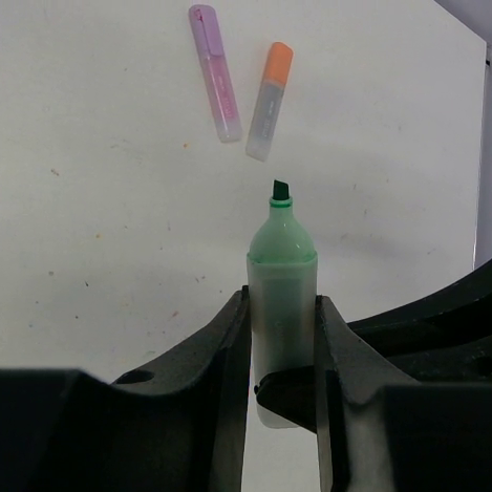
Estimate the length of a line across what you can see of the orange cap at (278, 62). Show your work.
True span: about 3.8 cm
Edge pixels: (274, 79), (284, 44)
Apparent span = sqrt((284 - 274)^2 + (79 - 44)^2) = 36 px
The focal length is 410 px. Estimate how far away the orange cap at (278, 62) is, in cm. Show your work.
Depth = focal length * true span / apparent span = 410 * 3.8 / 36 = 43.3 cm
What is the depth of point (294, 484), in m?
0.46
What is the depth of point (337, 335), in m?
0.10
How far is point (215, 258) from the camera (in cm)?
38.9
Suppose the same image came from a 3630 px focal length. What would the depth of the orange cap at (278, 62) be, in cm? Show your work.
Depth = focal length * true span / apparent span = 3630 * 3.8 / 36 = 383.2 cm
